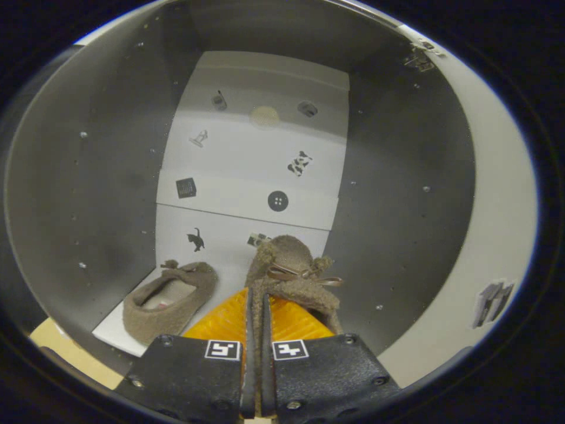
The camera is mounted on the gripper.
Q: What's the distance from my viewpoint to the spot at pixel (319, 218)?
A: 37.1 cm.
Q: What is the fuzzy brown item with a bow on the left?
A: Slipper
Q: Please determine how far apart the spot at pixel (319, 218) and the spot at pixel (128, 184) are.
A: 33.8 cm.
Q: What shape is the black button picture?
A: It is round.
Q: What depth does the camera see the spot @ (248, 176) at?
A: 34.0 cm.
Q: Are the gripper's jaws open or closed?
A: closed
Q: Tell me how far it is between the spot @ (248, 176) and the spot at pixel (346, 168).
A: 18.8 cm.
